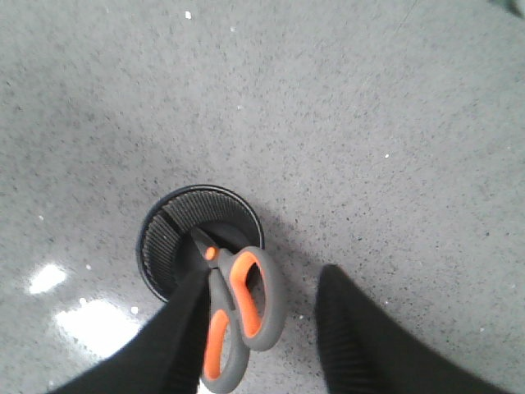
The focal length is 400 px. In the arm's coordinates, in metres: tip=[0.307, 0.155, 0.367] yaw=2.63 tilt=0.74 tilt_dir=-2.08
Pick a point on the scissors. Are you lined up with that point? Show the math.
Scissors: at (239, 312)
Where the gripper would land, going straight down: (268, 315)
Offset right in the image ≈ -0.014 m
Offset up in the image ≈ 0.005 m
Image right, in the arm's axes = (cos(yaw), sin(yaw)) = (cos(2.63), sin(2.63)) = (-0.872, 0.490)
Image up, in the arm's axes = (-sin(yaw), cos(yaw)) = (-0.490, -0.872)
Move = offset right × image right + offset up × image up = -0.014 × (-0.872, 0.490) + 0.005 × (-0.490, -0.872) = (0.010, -0.011) m
Goal = tip + move = (0.307, 0.155) + (0.010, -0.011) = (0.317, 0.144) m
Length of the move = √(0.010² + (-0.011)²) = 0.015 m
Lined up (within 0.02 m)? 0.015 < 0.02, so yes
